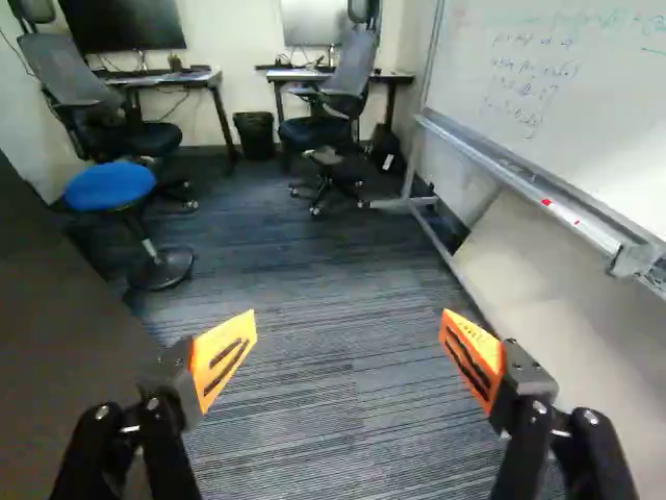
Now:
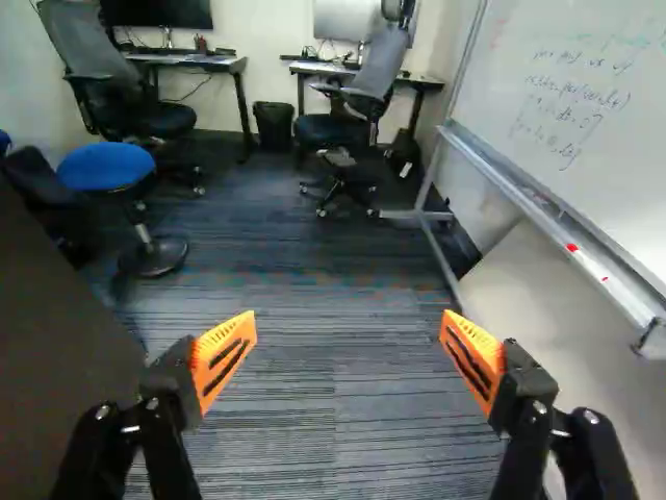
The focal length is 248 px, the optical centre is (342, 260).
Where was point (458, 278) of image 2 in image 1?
[452, 254]
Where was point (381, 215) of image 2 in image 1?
[371, 206]
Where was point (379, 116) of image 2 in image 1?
[359, 112]
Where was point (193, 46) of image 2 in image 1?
[167, 66]
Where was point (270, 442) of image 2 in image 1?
[299, 419]
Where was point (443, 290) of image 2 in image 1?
[440, 266]
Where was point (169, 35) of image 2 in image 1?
[143, 58]
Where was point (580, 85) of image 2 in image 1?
[535, 63]
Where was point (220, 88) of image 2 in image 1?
[198, 103]
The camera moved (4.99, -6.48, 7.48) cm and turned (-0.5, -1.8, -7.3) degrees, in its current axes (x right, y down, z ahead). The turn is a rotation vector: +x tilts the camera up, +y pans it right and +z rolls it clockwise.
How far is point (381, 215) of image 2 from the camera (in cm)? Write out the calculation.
Same point in image 1: (371, 206)
Lens distortion: small
With the camera's turn undone = (371, 206) rotated by (0.5, 1.8, 7.3) degrees = (386, 208)
Shift in y = 208 - 215 = -7 px, too small to triangulate
Depth by eye ≈ 178.3 cm
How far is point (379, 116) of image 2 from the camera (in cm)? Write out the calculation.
Same point in image 1: (359, 112)
Lens distortion: small
With the camera's turn undone = (359, 112) rotated by (0.5, 1.8, 7.3) degrees = (386, 112)
Shift in x = 386 - 379 = 7 px, too small to triangulate
Depth by eye ≈ 141.3 cm
